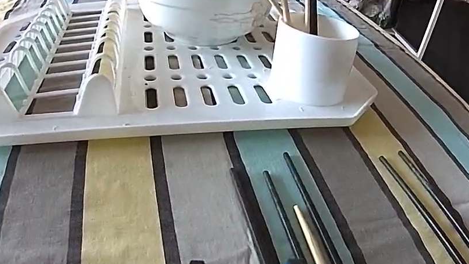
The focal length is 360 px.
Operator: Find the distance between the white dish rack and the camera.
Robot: 27.8 cm
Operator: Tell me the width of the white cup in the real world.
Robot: 6.3 cm
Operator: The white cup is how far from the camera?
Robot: 25.5 cm
